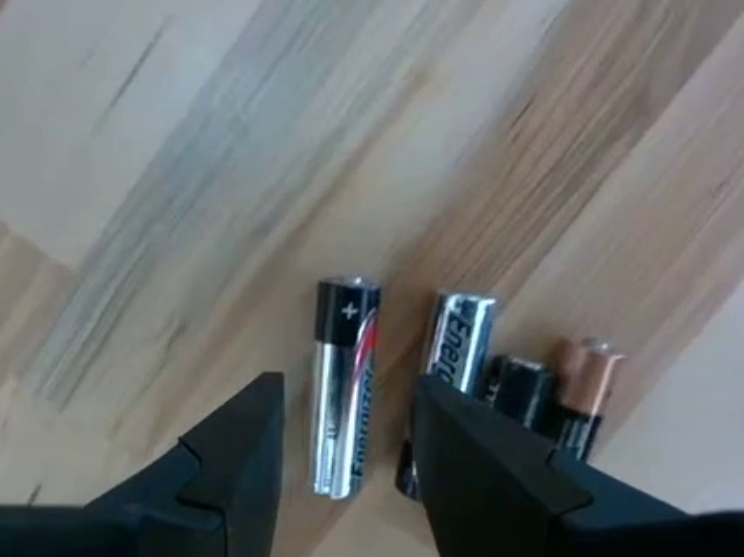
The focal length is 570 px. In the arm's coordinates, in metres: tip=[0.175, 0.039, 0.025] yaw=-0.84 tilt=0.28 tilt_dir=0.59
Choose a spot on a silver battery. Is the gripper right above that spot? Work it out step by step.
Silver battery: at (348, 336)
Spot straight below the gripper: (341, 386)
Offset right in the image ≈ 0.001 m
Offset up in the image ≈ 0.012 m
Image right, in the arm's axes = (cos(yaw), sin(yaw)) = (cos(-0.84), sin(-0.84)) = (0.667, -0.745)
Image up, in the arm's axes = (-sin(yaw), cos(yaw)) = (0.745, 0.667)
Move = offset right × image right + offset up × image up = 0.001 × (0.667, -0.745) + 0.012 × (0.745, 0.667) = (0.010, 0.007) m
New position = tip + move = (0.175, 0.039) + (0.010, 0.007) = (0.185, 0.046) m
Length of the move = √(0.010² + 0.007²) = 0.012 m
Lined up (within 0.02 m)? 0.012 < 0.02, so yes
